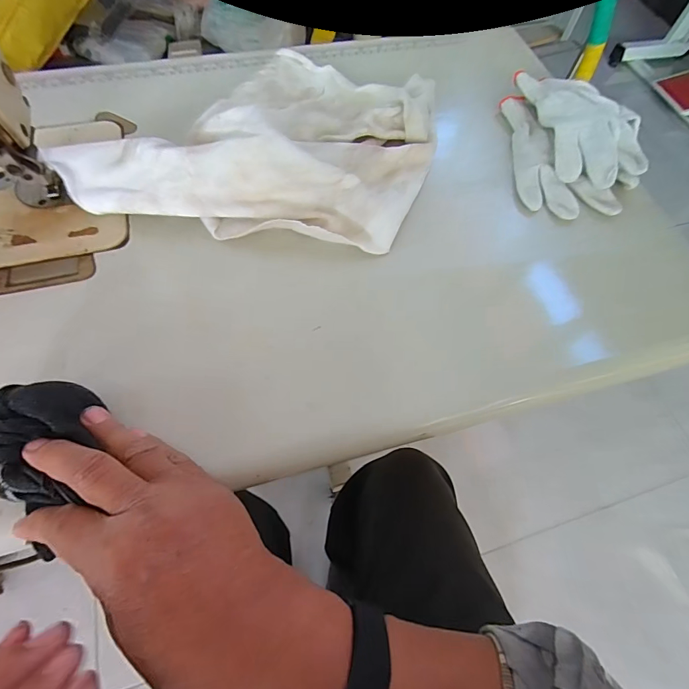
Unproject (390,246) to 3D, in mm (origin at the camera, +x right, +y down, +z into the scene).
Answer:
(43, -91, 365)

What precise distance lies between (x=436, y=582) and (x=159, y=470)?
1.328 feet

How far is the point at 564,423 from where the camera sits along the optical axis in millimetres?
1658

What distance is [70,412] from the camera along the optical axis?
9.96 inches

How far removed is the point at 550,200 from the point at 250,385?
34.8 cm

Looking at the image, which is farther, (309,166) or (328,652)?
(309,166)

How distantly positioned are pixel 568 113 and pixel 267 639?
1.739ft

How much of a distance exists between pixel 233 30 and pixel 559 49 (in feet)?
4.417

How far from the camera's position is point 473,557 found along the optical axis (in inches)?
20.41

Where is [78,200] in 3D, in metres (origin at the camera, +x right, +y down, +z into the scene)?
(-0.241, -0.131, 0.356)

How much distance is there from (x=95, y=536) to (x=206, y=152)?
11.53 inches

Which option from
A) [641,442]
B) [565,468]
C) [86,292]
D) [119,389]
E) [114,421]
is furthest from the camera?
[565,468]

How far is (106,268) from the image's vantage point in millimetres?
345

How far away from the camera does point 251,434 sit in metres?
0.305

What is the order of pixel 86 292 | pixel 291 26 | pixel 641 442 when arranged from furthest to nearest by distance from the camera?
pixel 641 442, pixel 291 26, pixel 86 292

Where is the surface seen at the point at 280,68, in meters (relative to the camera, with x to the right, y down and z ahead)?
(-0.075, -0.325, 0.462)

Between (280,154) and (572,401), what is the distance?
1.642 meters

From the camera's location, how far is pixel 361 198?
35.3 centimetres

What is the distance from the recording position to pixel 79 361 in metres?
0.303

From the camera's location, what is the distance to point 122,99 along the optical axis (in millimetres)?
445

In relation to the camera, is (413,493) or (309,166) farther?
(413,493)

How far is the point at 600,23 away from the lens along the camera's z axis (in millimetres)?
1131

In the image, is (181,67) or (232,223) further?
(181,67)
